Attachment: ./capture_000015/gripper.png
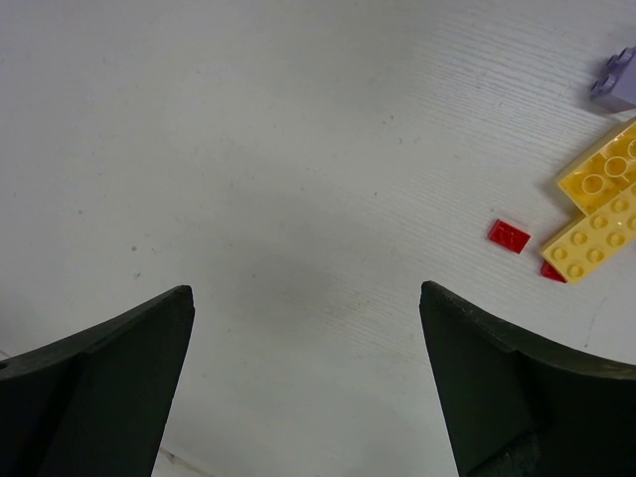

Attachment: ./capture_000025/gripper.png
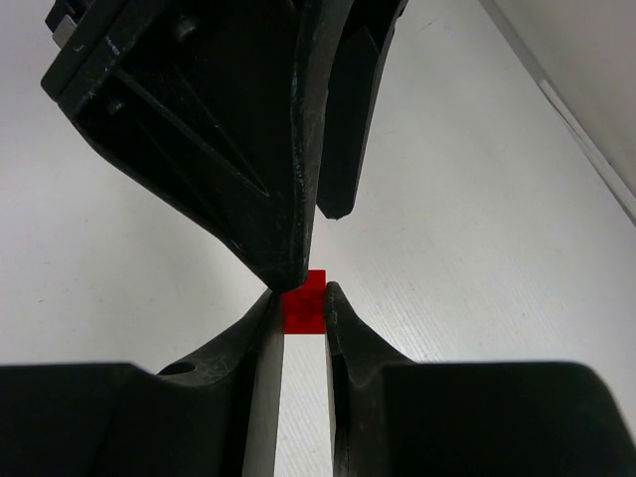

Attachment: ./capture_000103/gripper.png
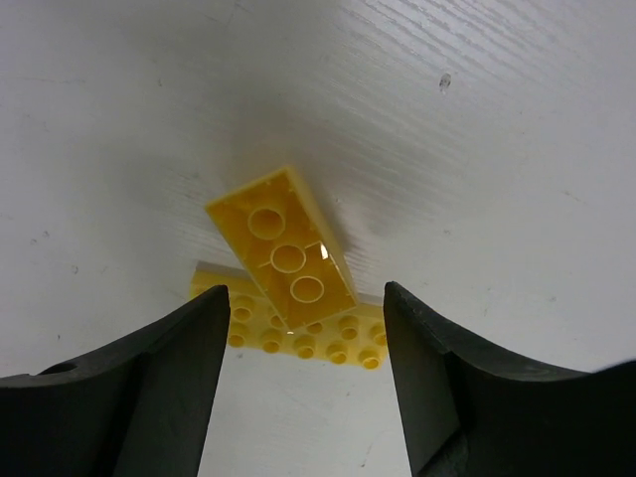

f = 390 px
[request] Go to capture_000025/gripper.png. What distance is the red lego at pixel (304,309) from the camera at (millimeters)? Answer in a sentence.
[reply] Seen from the camera, the red lego at pixel (304,309) lies at a depth of 143 mm.
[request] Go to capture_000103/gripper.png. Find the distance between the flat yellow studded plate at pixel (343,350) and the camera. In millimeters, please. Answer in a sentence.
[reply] The flat yellow studded plate at pixel (343,350) sits 178 mm from the camera.
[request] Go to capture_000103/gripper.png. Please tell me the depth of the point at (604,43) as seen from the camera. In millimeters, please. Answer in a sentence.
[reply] The distance from the camera to the point at (604,43) is 130 mm.
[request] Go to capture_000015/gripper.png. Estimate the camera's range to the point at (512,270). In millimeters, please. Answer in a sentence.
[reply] The z-distance from the camera to the point at (512,270) is 293 mm.
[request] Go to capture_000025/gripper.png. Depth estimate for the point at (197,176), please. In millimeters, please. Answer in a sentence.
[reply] Relative to the camera, the point at (197,176) sits at a depth of 110 mm.
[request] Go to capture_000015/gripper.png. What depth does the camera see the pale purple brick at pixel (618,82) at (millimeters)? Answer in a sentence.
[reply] Relative to the camera, the pale purple brick at pixel (618,82) sits at a depth of 228 mm.
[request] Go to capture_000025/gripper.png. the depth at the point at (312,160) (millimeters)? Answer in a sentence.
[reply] From where the picture was taken, the point at (312,160) is about 102 mm away.
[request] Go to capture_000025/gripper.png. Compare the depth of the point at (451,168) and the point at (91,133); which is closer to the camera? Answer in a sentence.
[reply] Of the point at (451,168) and the point at (91,133), the camera is closer to the point at (91,133).
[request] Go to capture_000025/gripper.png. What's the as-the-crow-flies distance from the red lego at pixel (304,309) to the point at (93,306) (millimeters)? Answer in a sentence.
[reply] The distance of the red lego at pixel (304,309) from the point at (93,306) is about 255 mm.
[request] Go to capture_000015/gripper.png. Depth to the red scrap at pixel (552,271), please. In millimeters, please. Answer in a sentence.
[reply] Looking through the camera, the red scrap at pixel (552,271) is about 283 mm away.
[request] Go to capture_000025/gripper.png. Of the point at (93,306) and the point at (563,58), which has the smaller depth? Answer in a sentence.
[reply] Looking at the point at (93,306) and the point at (563,58), what sits nearer the lens is the point at (93,306).
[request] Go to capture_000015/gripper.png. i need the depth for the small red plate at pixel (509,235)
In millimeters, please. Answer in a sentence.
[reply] The small red plate at pixel (509,235) appears at a camera distance of 282 mm.
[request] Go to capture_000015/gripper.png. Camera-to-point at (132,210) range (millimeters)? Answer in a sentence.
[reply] The camera sees the point at (132,210) at a depth of 374 mm.
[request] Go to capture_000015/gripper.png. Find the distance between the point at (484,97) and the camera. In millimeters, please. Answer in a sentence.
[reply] As far as I can tell, the point at (484,97) is 275 mm from the camera.
